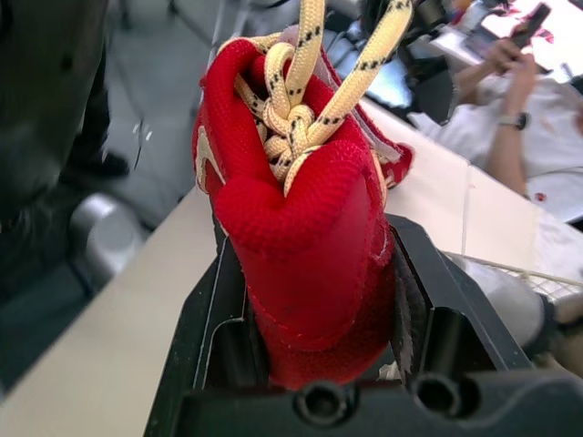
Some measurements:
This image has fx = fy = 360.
Comparing how far the spot at pixel column 385, row 234 and the spot at pixel column 486, row 278 are from the camera, the farther is the spot at pixel column 486, row 278.
Relative to the camera, the spot at pixel column 401, row 333 sits at a depth of 0.073m.
The camera depth at the spot at pixel column 519, row 290 is 0.224m.
The spot at pixel column 346, row 123 is at a depth of 0.068m.
The spot at pixel column 101, row 323 sits 0.312m from the camera.
